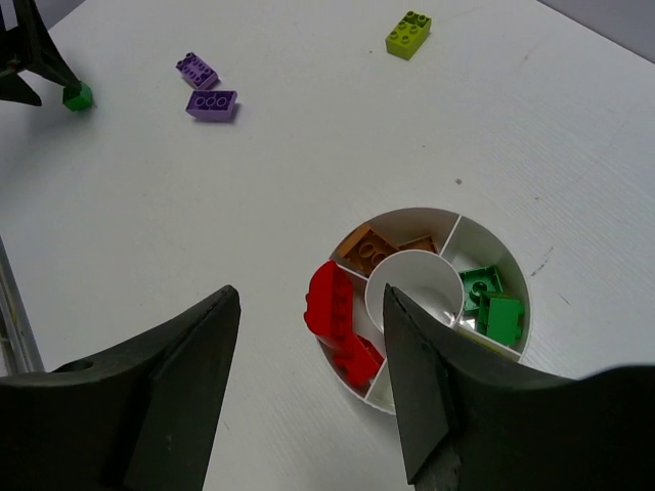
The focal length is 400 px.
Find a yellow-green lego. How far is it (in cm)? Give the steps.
Location: (410, 33)
Edges: (397, 26), (420, 44)
Size in the image = √((420 − 397)² + (44 − 26)²) = 29 px
Physical size ≈ 3.5 cm
Distance from the camera = focal length × physical size / size in the image = 400 × 3.5 / 29 = 48.3 cm
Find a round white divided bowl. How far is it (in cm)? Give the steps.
Location: (422, 273)
Edges: (365, 291), (462, 286)
Size in the image = √((462 − 365)² + (291 − 286)²) = 97 px
Physical size ≈ 6.1 cm
Distance from the camera = focal length × physical size / size in the image = 400 × 6.1 / 97 = 25.2 cm
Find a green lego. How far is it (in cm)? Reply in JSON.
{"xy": [76, 99], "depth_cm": 57.1}
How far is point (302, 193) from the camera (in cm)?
44.2
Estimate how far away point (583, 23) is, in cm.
42.0
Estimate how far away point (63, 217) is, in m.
0.529
